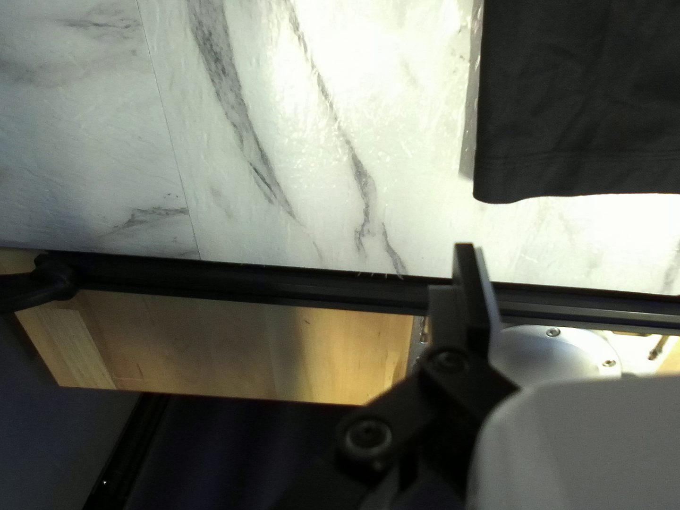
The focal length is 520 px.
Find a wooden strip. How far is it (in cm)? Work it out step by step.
Position in the image: (239, 350)
Opposite edges: (28, 334), (407, 361)
Apparent size = sqrt((407 - 28)**2 + (361 - 334)**2) = 380 px
Real size ~ 28.4 cm
Distance = focal length * real size / apparent size = 520 * 28.4 / 380 = 38.9 cm
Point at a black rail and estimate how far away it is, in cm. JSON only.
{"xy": [266, 286], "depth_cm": 32.2}
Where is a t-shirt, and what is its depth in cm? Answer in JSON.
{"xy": [653, 104], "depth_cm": 24.3}
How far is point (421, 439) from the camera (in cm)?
10.1
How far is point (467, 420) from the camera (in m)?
0.098
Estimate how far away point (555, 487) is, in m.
0.069
